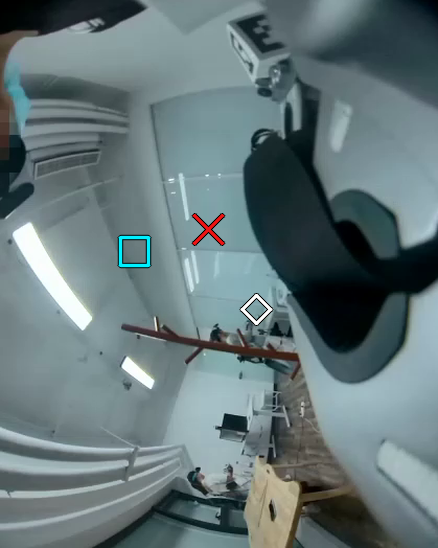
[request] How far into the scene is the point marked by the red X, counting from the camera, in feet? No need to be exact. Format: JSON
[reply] {"value_ft": 8}
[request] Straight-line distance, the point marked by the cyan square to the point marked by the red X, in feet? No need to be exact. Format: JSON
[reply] {"value_ft": 6}
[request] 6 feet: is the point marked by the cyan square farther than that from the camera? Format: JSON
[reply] {"value": true}
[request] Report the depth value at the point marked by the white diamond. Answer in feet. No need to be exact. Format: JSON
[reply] {"value_ft": 11}
